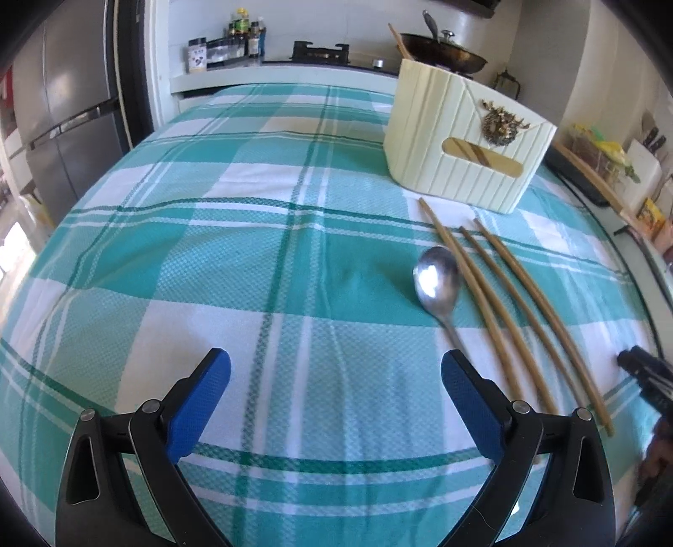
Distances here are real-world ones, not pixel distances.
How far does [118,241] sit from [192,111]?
14.84 inches

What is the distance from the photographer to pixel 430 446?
0.103 metres

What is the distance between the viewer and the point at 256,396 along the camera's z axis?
11.1 cm

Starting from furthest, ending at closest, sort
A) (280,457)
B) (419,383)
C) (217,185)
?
(217,185) → (419,383) → (280,457)

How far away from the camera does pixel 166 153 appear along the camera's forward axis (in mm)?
249

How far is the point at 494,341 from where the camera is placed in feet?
0.466

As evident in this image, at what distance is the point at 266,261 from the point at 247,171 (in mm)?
121

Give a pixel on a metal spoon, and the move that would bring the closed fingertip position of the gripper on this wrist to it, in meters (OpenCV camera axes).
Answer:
(435, 277), offset (0.061, -0.035, 0.018)

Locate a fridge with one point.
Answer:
[63,105]

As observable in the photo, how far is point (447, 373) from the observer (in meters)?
0.102

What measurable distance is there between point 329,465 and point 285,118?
0.417 meters

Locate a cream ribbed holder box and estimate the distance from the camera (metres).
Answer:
[462, 139], 0.186 metres

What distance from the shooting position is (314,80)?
0.499m

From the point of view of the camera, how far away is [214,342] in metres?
0.124

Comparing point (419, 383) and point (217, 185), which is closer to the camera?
point (419, 383)

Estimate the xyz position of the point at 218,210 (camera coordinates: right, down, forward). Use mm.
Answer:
(-92, -55, 188)

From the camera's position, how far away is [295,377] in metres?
0.120

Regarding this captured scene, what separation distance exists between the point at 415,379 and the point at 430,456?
43mm

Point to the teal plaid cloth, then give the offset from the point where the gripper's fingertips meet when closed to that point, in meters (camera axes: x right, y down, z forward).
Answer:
(252, 252), offset (-0.054, -0.052, 0.035)

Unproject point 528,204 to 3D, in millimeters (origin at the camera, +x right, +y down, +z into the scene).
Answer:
(273, -104, 280)

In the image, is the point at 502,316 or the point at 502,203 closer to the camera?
the point at 502,316
